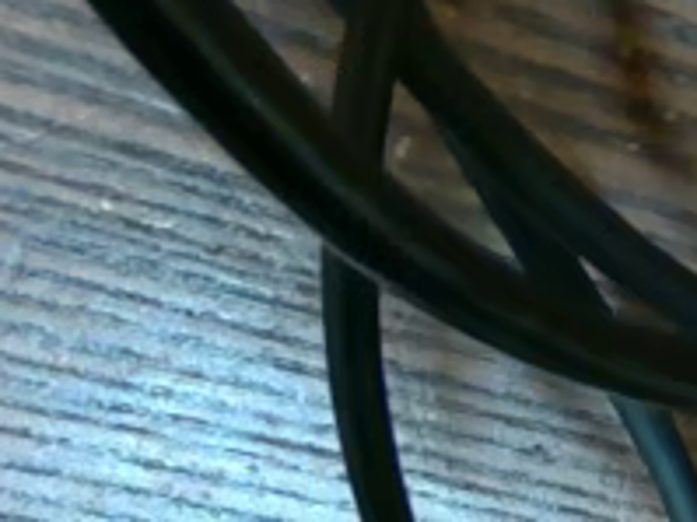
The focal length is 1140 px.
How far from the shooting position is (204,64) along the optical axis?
7.1cm

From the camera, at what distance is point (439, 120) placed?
9.3 cm

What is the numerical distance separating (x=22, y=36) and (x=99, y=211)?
0.049 feet

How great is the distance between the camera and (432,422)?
11.1cm

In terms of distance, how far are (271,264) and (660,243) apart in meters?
0.035

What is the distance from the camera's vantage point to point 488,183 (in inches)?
3.70

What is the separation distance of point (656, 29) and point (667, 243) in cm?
1.9

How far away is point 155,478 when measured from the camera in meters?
0.116

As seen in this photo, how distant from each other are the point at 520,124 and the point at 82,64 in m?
0.035

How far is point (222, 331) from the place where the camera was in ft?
0.359

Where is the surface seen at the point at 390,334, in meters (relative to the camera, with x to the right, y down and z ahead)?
(0.004, 0.007, 0.108)

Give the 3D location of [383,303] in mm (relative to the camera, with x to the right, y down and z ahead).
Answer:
(3, 4, 106)

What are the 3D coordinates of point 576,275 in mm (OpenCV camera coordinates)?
(19, 1, 96)

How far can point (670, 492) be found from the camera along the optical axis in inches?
4.20

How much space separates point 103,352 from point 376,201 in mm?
46

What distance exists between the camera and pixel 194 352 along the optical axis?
0.363ft

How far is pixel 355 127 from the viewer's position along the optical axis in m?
0.089
